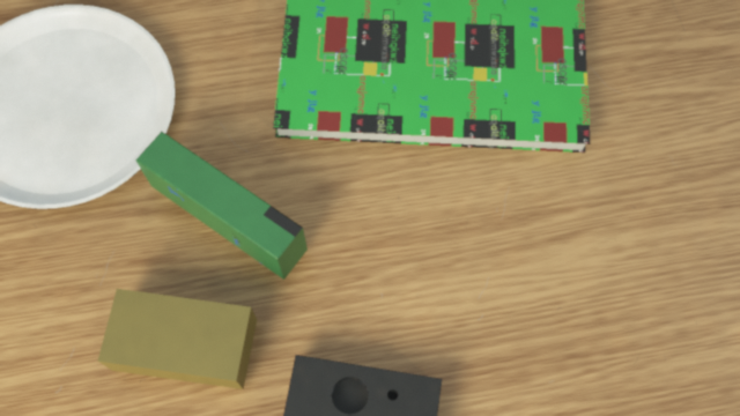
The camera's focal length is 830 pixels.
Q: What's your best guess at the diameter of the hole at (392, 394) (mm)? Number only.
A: 6
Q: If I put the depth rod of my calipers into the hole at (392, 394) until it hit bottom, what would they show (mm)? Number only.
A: 7
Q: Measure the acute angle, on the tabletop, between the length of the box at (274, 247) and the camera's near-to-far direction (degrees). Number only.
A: 55
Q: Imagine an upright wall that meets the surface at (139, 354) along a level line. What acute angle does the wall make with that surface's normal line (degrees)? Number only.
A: 0
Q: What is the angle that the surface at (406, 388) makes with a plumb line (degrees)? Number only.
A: 90
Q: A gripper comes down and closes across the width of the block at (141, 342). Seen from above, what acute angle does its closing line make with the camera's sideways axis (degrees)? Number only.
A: 82
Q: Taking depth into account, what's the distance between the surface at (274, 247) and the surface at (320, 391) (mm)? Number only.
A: 81
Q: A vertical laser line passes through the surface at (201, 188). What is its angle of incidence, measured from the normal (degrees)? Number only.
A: 0
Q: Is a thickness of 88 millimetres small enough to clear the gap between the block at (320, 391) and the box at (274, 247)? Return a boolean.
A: False
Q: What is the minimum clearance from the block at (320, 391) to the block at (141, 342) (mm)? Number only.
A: 27
